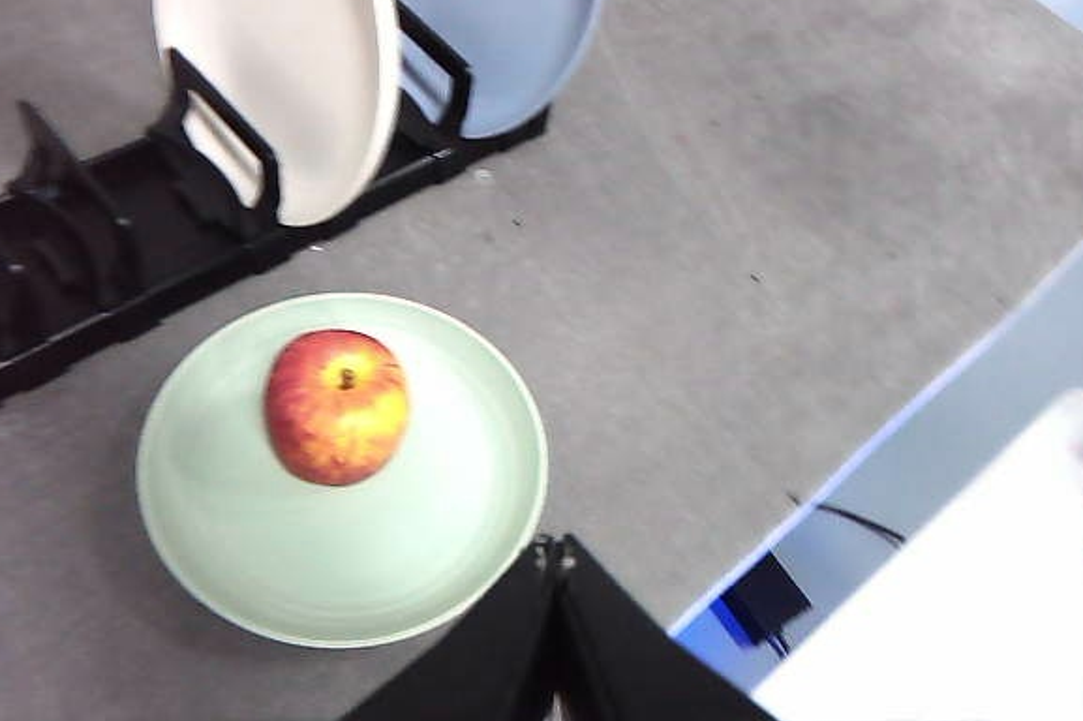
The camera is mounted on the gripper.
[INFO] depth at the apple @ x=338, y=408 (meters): 0.409
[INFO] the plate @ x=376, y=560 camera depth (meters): 0.428
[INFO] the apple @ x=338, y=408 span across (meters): 0.069
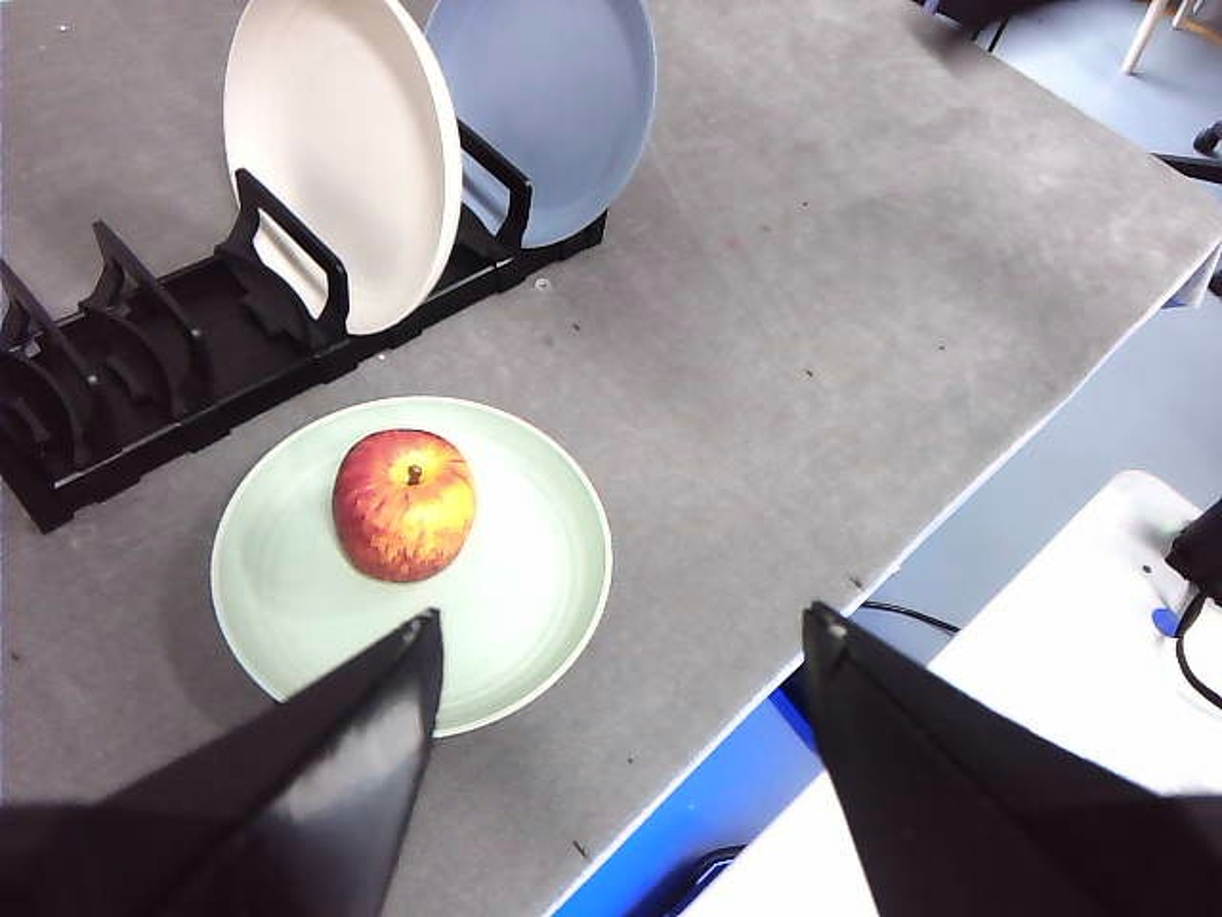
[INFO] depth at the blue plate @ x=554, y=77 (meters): 0.581
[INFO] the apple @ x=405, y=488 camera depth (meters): 0.424
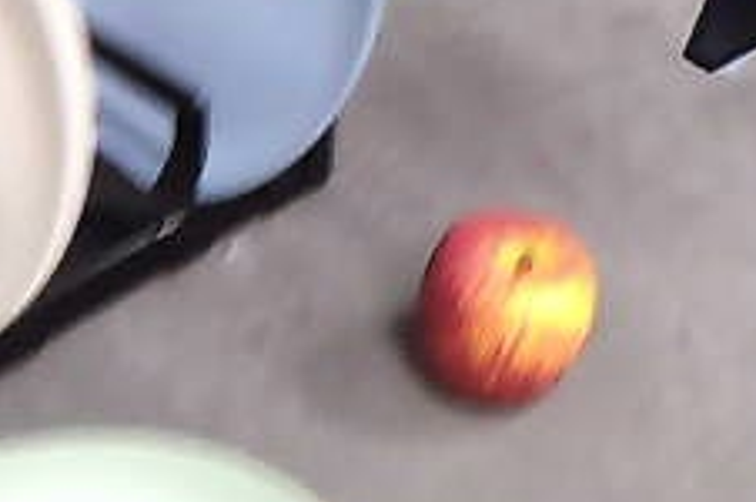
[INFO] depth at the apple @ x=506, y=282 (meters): 0.593
